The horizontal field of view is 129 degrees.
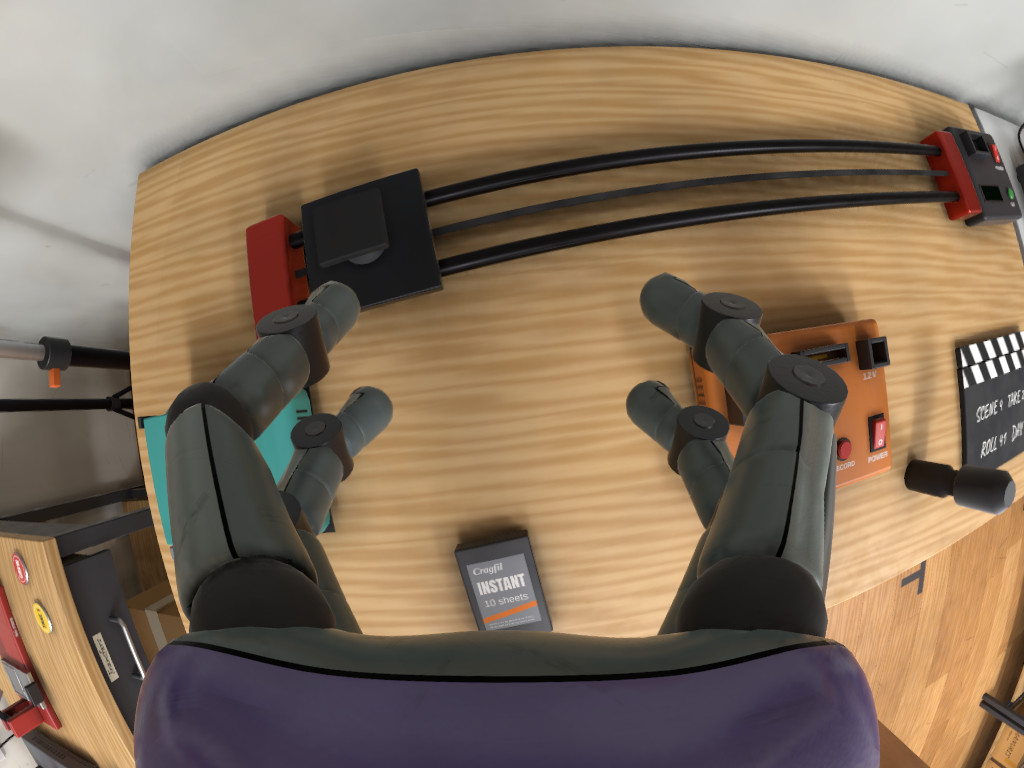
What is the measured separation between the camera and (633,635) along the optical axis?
349mm

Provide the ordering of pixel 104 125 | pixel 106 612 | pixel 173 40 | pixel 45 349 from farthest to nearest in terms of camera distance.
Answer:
pixel 106 612 → pixel 45 349 → pixel 104 125 → pixel 173 40

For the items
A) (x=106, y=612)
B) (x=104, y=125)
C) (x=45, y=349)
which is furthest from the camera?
(x=106, y=612)

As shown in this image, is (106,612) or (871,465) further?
(106,612)

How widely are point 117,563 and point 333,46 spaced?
4.969ft

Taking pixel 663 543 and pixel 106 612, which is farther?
pixel 106 612

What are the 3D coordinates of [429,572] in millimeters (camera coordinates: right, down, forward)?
(-69, 158, 354)

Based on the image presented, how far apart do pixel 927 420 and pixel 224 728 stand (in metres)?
0.57

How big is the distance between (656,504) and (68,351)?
28.25 inches

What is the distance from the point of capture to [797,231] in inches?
13.88

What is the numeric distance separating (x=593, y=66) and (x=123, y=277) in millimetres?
898

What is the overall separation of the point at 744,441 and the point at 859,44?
618 millimetres

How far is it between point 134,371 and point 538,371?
421mm

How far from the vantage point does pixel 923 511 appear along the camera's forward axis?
0.34 m

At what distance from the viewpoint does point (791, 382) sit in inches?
2.85

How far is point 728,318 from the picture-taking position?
97mm

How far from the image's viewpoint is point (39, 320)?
0.65m

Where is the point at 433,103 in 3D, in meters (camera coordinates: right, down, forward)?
(-0.073, -0.261, 0.363)

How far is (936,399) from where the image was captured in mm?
345

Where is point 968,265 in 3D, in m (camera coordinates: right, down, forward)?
(0.568, -0.147, 0.346)

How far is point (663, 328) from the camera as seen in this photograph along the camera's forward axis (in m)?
0.12

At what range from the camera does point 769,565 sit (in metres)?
0.04
